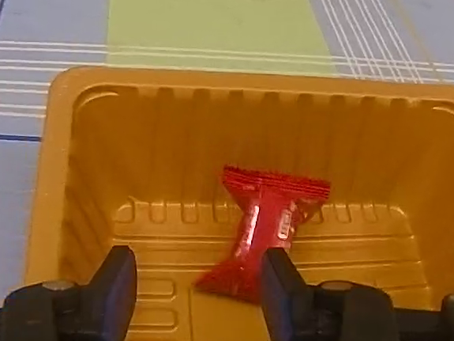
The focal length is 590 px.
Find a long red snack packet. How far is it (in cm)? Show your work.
Location: (275, 202)
Edge pixels: (247, 300), (278, 173)
Size in the image = sqrt((278 - 247)^2 + (300 - 173)^2) = 131 px
Real size ≈ 6.0 cm
Depth = focal length * real size / size in the image = 590 * 6.0 / 131 = 27.0 cm
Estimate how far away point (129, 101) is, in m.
0.26
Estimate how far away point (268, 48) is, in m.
0.39
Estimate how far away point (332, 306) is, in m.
0.10
